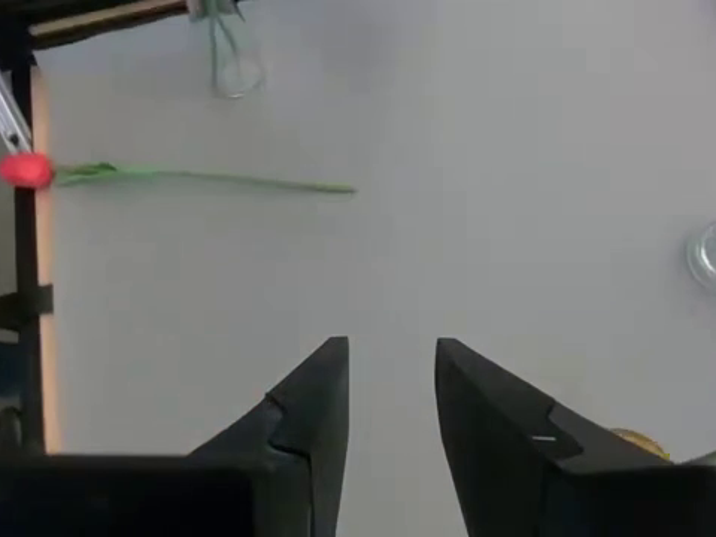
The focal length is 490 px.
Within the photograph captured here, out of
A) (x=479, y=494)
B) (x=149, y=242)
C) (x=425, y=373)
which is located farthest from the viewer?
(x=149, y=242)

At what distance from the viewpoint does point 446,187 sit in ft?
1.444

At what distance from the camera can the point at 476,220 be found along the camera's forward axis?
16.94 inches

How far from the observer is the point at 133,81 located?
482 millimetres

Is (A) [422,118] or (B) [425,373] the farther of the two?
(A) [422,118]

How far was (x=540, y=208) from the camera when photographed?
432 millimetres

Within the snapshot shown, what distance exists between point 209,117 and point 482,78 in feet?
0.881

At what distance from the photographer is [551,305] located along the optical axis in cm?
40.6

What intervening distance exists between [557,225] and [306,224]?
221 mm

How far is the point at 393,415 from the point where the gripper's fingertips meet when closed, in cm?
29.2

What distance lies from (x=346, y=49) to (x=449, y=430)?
465 millimetres

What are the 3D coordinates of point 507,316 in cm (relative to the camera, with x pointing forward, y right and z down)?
(40.4, 12.5, 4.0)

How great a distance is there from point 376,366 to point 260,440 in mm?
342

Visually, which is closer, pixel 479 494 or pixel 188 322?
pixel 479 494

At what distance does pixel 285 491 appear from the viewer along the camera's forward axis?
0.043 metres

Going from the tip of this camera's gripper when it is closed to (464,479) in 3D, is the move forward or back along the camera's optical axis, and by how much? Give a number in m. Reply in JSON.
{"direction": "back", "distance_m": 0.023}

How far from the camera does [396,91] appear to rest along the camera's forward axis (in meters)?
0.469

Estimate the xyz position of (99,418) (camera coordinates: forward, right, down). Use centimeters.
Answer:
(39.0, -21.3, 12.3)

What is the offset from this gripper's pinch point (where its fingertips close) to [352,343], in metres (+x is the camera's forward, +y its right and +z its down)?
(0.293, -0.013, 0.043)

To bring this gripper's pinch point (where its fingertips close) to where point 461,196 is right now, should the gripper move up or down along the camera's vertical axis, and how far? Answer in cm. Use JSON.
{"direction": "up", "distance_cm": 8.4}

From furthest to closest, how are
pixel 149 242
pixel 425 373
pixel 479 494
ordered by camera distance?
1. pixel 149 242
2. pixel 425 373
3. pixel 479 494

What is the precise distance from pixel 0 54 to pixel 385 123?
389 millimetres

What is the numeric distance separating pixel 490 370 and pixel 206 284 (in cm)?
36.8

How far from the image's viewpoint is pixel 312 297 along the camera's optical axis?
0.414 m

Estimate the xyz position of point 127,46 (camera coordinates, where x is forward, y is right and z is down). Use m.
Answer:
(0.493, -0.238, -0.229)

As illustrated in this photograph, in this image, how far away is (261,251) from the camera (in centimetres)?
42.8
